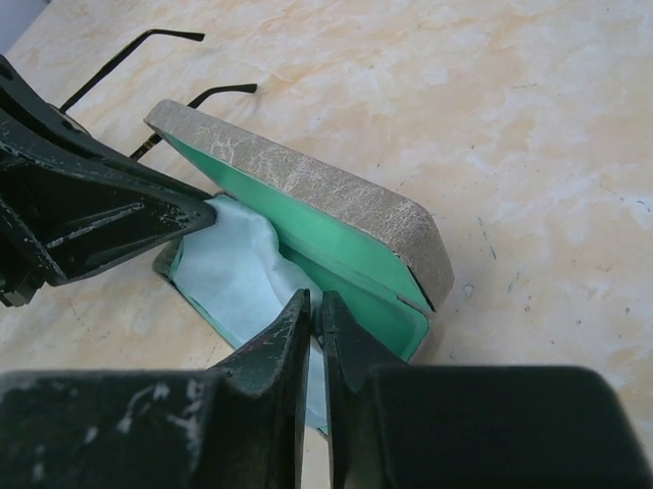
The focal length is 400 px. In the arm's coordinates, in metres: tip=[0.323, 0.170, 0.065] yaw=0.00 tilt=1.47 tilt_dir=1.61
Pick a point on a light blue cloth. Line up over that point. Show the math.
Light blue cloth: at (235, 274)
Where the gripper would land: (356, 346)
Offset right in the picture ≈ -0.062 m
Offset up in the picture ≈ 0.044 m
Picture right, in the arm's axes = (cos(yaw), sin(yaw)) = (cos(0.00), sin(0.00)) = (1.000, 0.000)
Picture up, in the arm's axes = (-sin(yaw), cos(yaw)) = (0.000, 1.000)
Move = offset right × picture right + offset up × picture up = -0.062 × (1.000, 0.000) + 0.044 × (0.000, 1.000) = (-0.062, 0.044) m
Goal = tip + move = (0.323, 0.170) + (-0.062, 0.044) = (0.261, 0.214) m
Distance to move = √((-0.062)² + 0.044²) = 0.076 m
Lined up already (within 0.02 m)? 0.076 ≥ 0.02, so no
